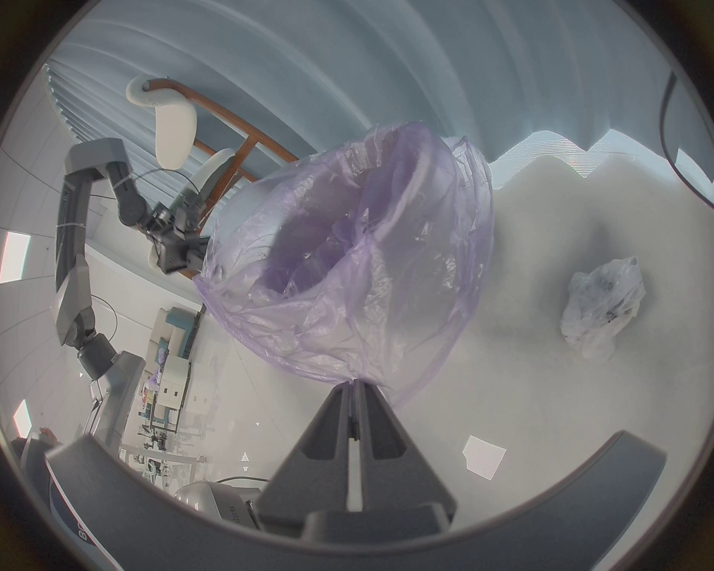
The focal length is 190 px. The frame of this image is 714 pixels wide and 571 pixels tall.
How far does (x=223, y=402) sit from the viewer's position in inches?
29.16

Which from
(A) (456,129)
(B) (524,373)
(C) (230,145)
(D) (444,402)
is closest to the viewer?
(B) (524,373)

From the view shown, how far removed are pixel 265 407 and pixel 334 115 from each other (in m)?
0.88

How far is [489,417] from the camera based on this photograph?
0.639ft

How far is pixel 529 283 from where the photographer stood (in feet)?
0.74

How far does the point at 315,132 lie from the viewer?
42.8cm

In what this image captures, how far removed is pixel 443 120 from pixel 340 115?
0.872ft

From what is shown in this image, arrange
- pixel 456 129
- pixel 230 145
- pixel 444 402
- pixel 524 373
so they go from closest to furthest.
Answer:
pixel 524 373, pixel 444 402, pixel 456 129, pixel 230 145

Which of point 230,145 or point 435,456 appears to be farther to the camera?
point 230,145

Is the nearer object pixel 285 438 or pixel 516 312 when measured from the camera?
pixel 516 312

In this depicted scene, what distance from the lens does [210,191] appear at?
1.366ft

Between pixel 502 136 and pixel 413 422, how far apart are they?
571 mm

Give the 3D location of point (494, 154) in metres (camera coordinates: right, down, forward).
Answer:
(0.293, -0.280, 0.303)

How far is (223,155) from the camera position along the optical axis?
14.47 inches

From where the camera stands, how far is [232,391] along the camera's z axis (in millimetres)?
706

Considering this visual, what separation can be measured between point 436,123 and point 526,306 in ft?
1.48

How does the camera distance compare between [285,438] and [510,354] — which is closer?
[510,354]

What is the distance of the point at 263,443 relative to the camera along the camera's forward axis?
1.431ft

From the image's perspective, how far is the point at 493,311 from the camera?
0.25 m

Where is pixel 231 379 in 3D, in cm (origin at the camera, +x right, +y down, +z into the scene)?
(-60.0, 44.6, 76.3)

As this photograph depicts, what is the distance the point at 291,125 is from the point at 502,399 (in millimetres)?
709

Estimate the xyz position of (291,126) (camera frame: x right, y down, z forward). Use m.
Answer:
(-0.170, -0.418, 0.399)

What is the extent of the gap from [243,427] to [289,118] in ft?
3.26
